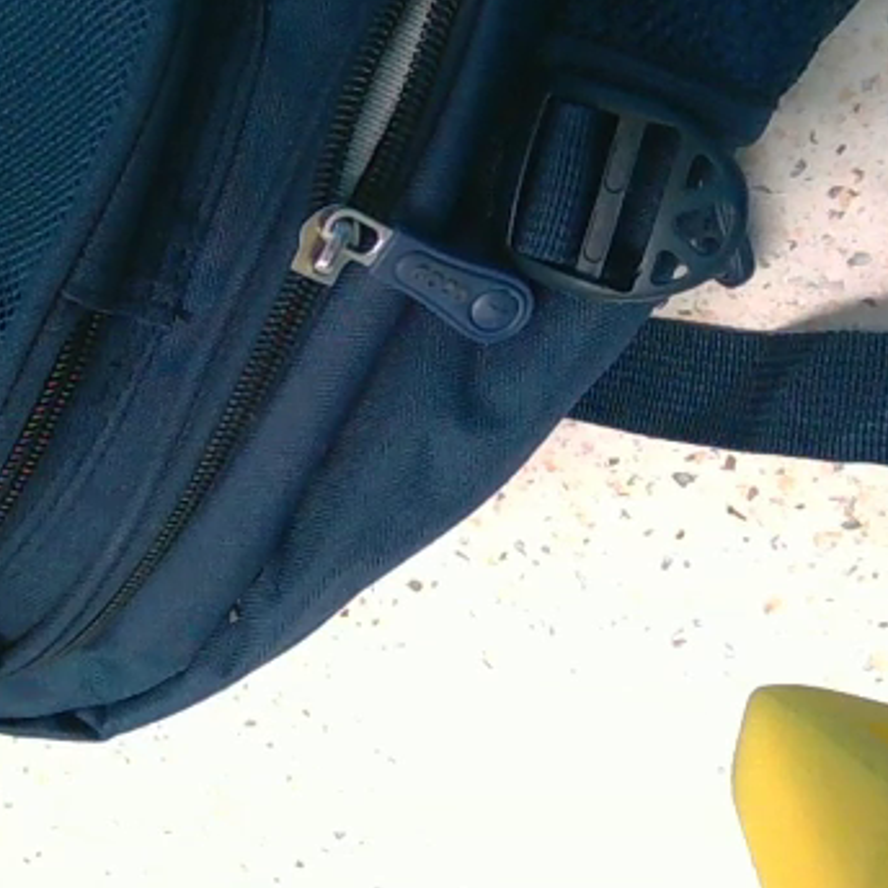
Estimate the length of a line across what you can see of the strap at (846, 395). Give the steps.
True size ≈ 2.4 cm
Opposite edges: (844, 460), (850, 331)
Size in pixels = √((850 - 844)² + (460 - 331)²) = 129 px
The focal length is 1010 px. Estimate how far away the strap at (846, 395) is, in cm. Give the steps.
Depth = focal length · true size / size in pixels = 1010 · 2.4 / 129 = 18.8 cm
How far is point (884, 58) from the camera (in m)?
0.18
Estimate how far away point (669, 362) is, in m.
0.20
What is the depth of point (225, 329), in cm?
16.8
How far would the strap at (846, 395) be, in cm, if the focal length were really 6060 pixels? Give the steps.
Depth = focal length · true size / size in pixels = 6060 · 2.4 / 129 = 112.7 cm
